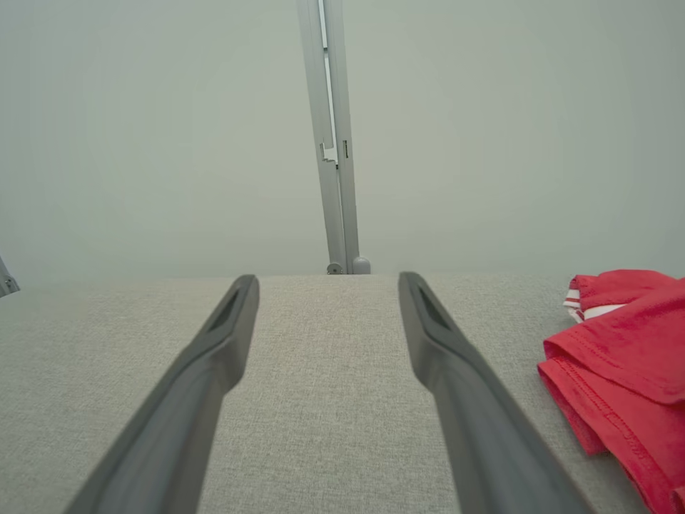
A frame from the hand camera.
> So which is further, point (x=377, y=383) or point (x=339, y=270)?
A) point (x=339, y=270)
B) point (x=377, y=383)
A)
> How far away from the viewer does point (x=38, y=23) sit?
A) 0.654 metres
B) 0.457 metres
A)
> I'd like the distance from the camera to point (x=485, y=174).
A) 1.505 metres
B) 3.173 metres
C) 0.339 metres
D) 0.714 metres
D)
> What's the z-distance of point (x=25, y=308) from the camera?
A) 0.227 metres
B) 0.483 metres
B)
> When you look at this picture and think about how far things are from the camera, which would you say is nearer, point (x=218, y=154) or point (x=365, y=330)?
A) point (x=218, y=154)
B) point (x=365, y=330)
B)
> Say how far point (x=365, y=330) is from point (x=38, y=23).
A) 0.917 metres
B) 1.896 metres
A)
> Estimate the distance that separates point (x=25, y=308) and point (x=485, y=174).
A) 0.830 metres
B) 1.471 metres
A)
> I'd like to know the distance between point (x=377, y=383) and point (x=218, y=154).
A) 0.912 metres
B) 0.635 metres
B)
